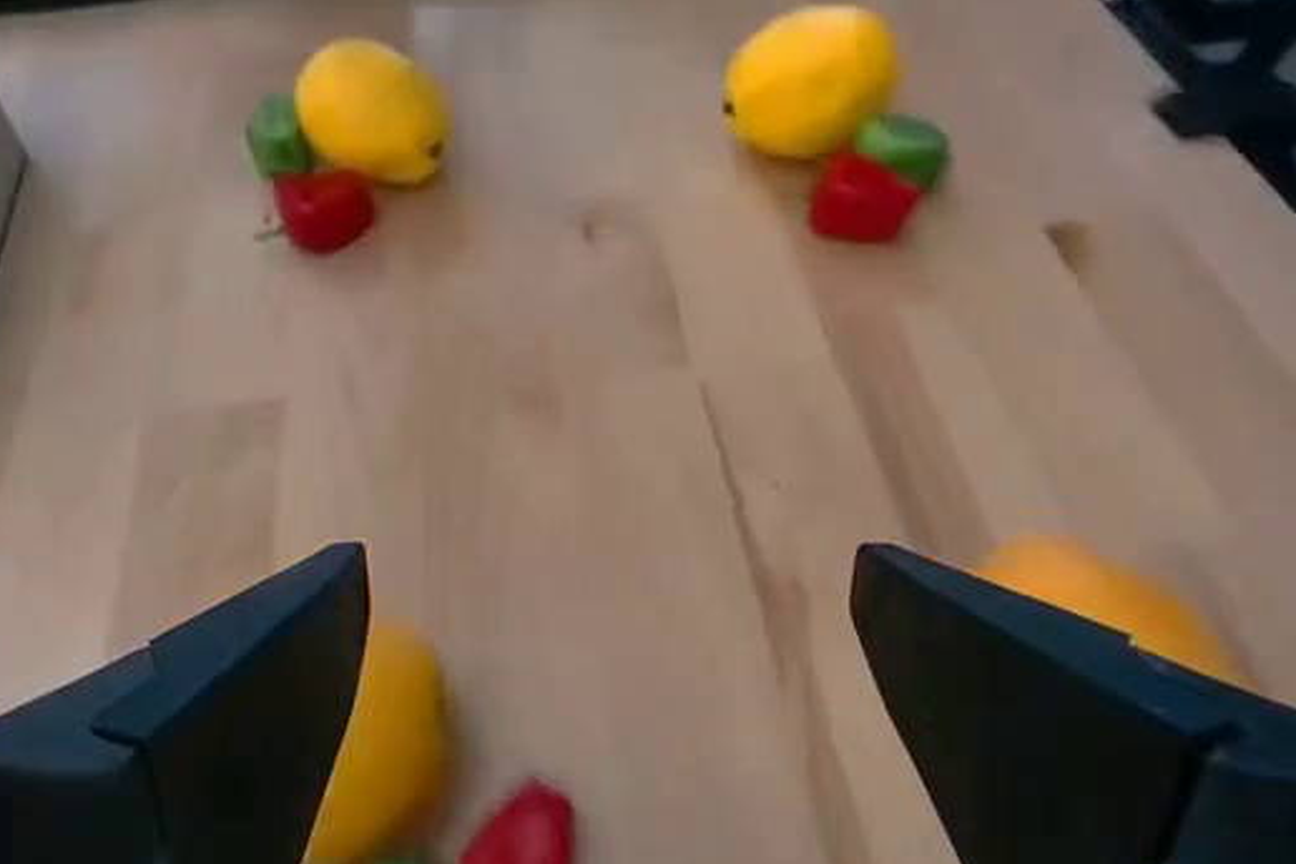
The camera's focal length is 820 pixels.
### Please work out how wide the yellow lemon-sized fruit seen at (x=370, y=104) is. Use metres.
0.062

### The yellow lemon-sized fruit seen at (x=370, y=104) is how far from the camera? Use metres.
0.308

